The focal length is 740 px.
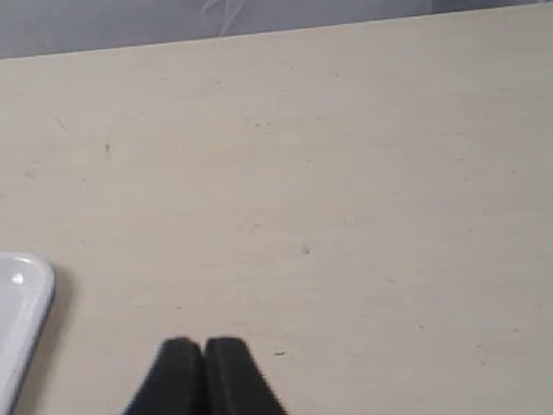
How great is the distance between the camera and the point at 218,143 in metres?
0.516

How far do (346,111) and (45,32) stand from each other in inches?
15.66

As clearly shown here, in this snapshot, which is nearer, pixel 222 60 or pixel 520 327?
pixel 520 327

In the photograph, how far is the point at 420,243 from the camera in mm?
416

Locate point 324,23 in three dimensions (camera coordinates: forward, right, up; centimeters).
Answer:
(77.7, 5.0, 19.3)

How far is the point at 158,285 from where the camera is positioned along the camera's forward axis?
398 millimetres

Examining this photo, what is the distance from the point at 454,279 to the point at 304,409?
114 millimetres

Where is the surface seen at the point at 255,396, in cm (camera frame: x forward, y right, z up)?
(9.7, -0.3, -2.5)

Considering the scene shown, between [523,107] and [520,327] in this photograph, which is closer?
[520,327]

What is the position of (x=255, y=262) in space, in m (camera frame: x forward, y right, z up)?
(0.409, -0.012, -0.031)

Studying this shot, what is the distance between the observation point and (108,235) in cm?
43.5

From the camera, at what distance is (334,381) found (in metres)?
0.340

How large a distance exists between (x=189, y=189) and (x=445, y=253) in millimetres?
163

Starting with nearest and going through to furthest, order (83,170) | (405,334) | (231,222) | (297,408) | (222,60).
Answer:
(297,408) → (405,334) → (231,222) → (83,170) → (222,60)

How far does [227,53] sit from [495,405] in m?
0.403

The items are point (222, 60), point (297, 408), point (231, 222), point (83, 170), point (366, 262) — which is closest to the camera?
point (297, 408)

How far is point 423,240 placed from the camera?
0.419 meters

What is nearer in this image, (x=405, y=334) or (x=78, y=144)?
(x=405, y=334)

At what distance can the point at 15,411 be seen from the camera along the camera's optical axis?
332 mm

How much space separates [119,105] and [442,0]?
14.64 inches

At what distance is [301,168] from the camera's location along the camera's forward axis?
0.485m

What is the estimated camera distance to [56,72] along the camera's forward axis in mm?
626

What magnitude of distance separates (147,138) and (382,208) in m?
0.182
